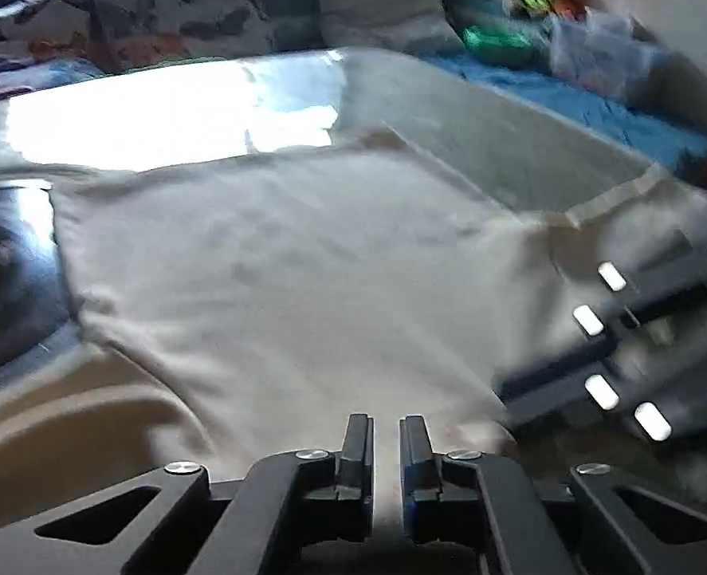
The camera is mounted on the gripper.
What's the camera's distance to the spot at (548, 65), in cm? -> 206.7
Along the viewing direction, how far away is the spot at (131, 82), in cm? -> 56.5
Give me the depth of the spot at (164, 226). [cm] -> 33.2
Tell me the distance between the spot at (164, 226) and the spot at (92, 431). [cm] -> 16.5
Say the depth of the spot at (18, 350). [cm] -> 24.9
